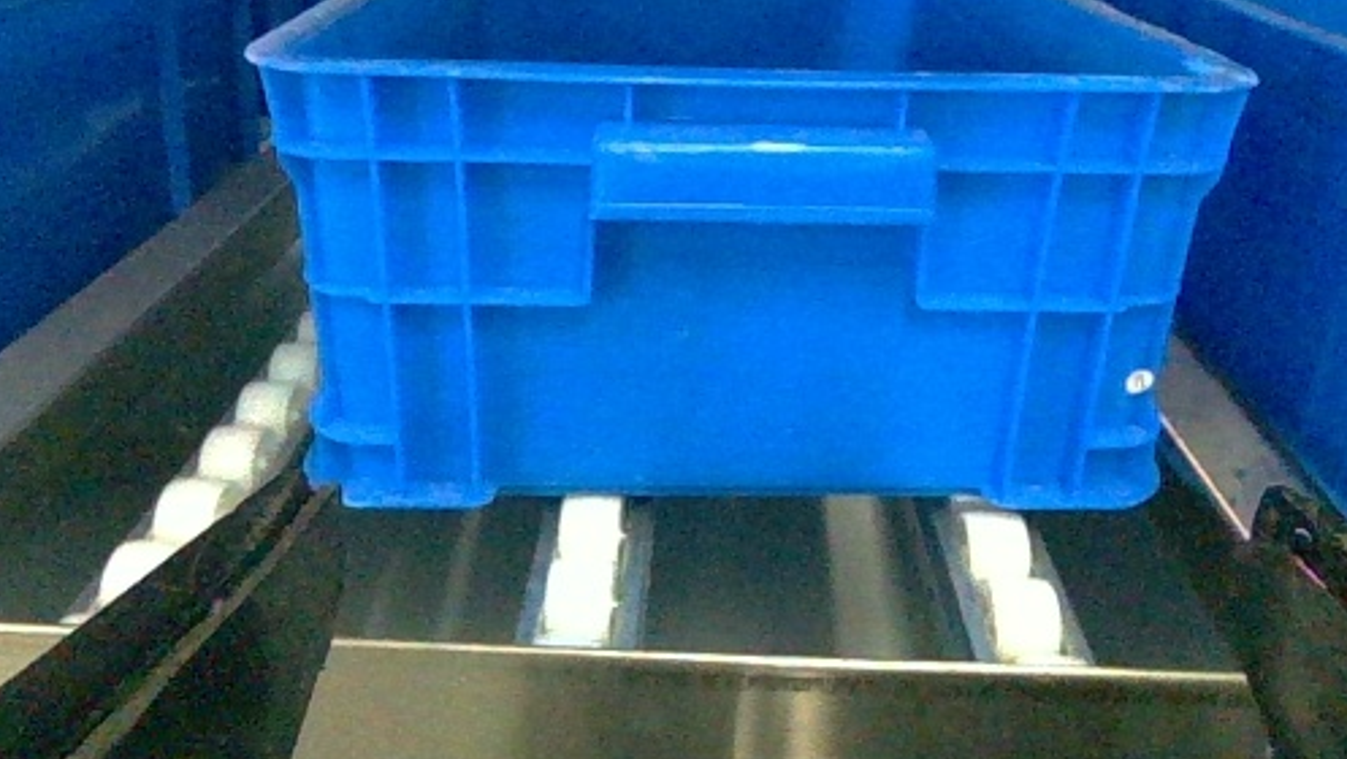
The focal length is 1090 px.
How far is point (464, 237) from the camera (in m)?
0.351
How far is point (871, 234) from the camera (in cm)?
35.7
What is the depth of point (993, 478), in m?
0.399
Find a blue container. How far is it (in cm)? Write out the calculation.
Location: (746, 237)
Endpoints: (296, 192), (1210, 192)
Span in pixels = 1210 - 296 = 914 px
True span: about 29.9 cm
Distance from the camera = focal length * true span / span in pixels = 1090 * 29.9 / 914 = 35.7 cm
